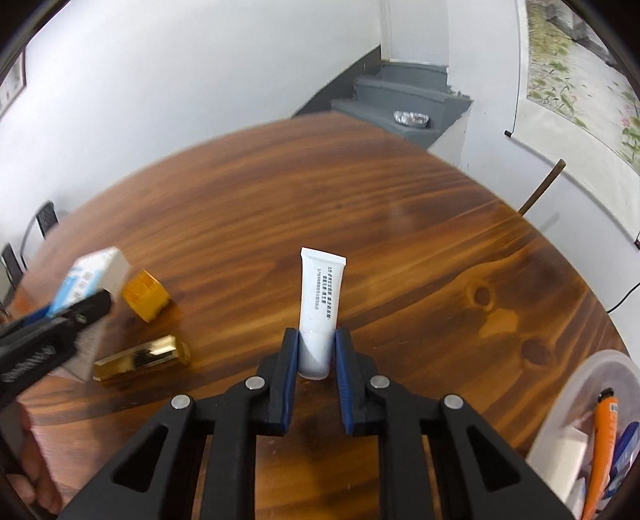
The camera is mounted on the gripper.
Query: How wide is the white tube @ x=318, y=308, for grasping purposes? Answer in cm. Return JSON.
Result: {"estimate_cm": 1.9}
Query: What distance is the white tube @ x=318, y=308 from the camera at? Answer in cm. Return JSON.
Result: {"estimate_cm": 12.1}
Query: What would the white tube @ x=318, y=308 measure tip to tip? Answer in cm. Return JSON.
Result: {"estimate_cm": 6.9}
